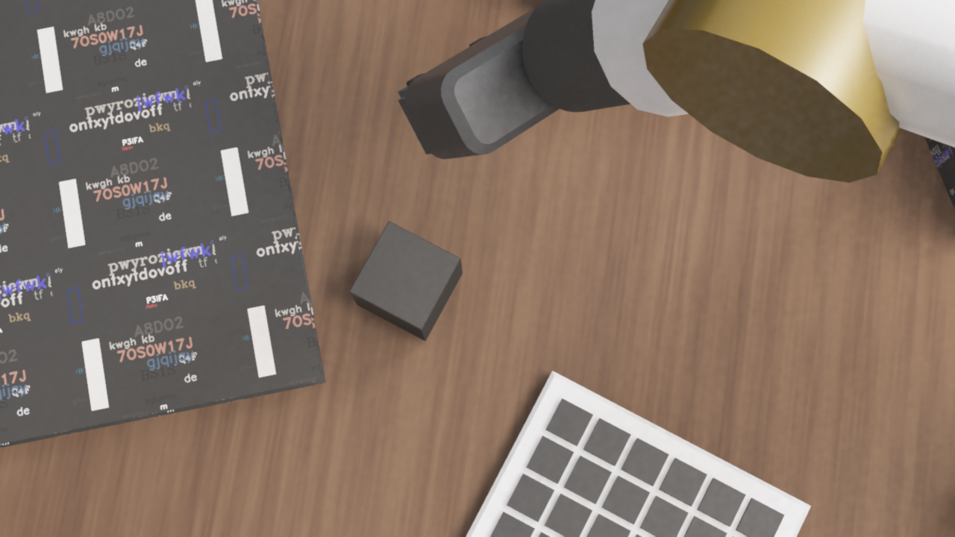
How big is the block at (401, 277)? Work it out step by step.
Physical size ≈ 4.1 cm
Endpoints: (367, 259), (446, 302)
Size in the image = √((446 - 367)² + (302 - 259)²) = 90 px
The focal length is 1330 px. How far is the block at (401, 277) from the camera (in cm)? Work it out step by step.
Depth = focal length · physical size / size in the image = 1330 · 4.1 / 90 = 60.6 cm
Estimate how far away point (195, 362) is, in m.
0.608
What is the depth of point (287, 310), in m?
0.612
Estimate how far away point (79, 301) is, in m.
0.614
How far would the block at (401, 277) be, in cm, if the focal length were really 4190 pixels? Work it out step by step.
Depth = focal length · physical size / size in the image = 4190 · 4.1 / 90 = 190.9 cm
